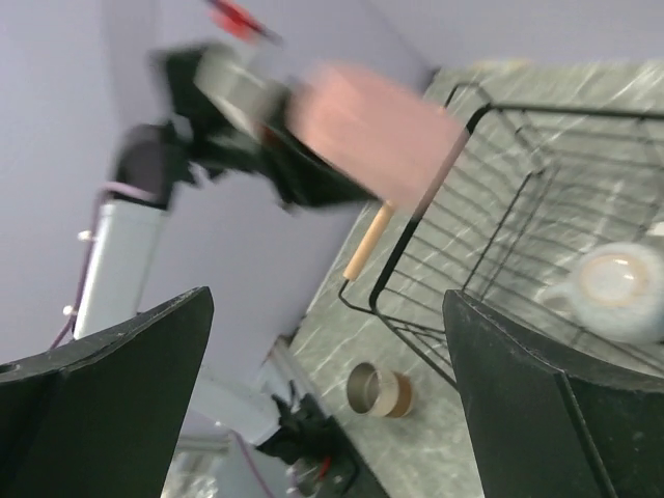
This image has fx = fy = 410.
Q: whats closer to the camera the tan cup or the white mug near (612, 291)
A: white mug
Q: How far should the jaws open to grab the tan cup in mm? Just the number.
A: 70
